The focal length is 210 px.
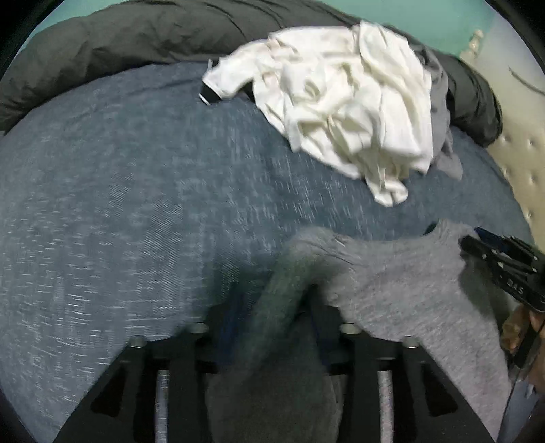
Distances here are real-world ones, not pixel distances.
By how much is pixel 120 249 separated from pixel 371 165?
228 millimetres

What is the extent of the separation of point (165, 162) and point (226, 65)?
0.648ft

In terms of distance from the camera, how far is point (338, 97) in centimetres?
17.4

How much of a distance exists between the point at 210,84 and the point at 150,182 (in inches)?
6.81

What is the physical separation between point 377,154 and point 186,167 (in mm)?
173

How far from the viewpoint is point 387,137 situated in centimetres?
14.7

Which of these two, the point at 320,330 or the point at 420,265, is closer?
the point at 320,330

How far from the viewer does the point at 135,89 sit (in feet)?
0.671

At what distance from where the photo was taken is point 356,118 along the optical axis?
0.157 meters

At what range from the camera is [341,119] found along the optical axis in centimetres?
16.8

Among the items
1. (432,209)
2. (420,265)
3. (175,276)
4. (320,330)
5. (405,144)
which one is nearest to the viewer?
(320,330)

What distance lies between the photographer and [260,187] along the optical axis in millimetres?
173

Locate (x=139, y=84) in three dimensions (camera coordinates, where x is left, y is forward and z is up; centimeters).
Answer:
(20.5, 21.0, 22.6)

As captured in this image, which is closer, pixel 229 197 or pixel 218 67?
pixel 229 197

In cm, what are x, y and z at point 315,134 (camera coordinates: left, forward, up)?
(-4.4, 19.9, 10.2)

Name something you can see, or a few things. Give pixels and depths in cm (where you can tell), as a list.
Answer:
- grey knit shirt (409, 290): 17.0 cm
- rolled dark duvet (136, 37)
- blue-grey bed sheet (119, 204): 13.4 cm
- cream tufted headboard (521, 164)

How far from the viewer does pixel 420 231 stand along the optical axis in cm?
19.3

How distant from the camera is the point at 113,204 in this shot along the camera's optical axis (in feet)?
0.433
